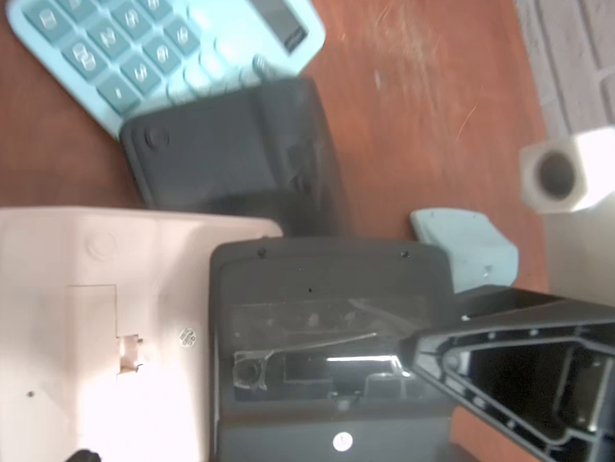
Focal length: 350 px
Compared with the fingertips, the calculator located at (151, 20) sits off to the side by 66mm left.
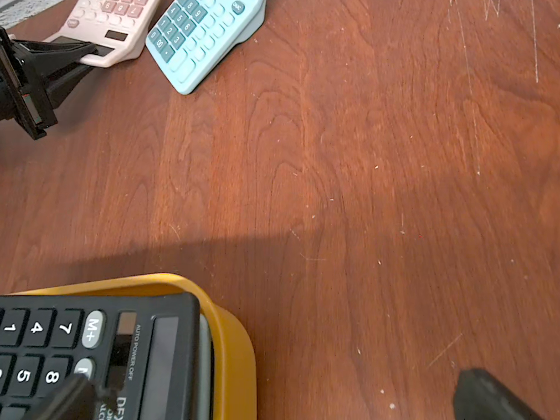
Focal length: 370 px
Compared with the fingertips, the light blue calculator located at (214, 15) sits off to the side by 70mm left.
